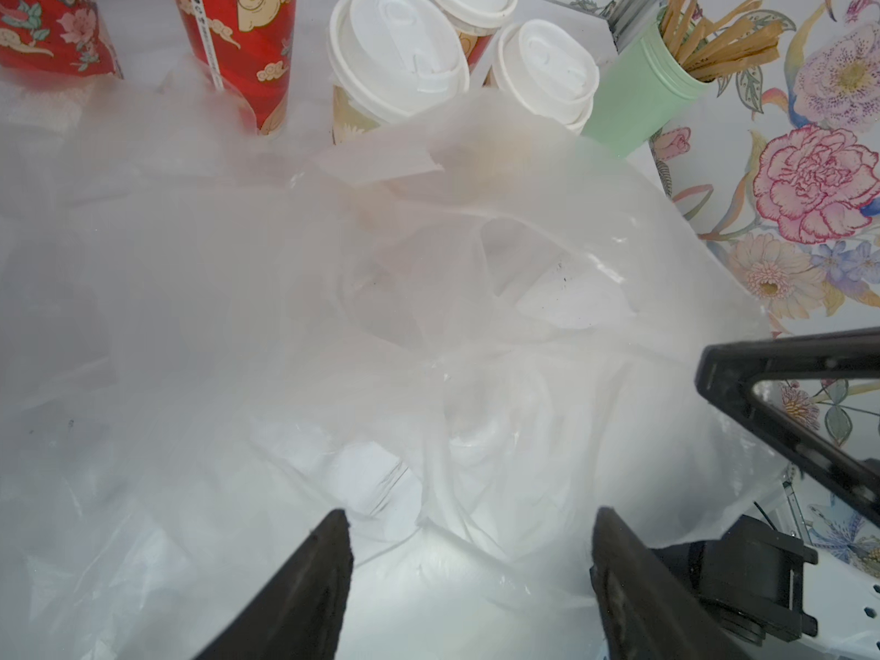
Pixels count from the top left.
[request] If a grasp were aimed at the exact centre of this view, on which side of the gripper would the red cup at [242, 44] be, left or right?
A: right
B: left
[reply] B
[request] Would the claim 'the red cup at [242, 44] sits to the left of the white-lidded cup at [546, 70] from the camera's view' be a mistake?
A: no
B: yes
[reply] A
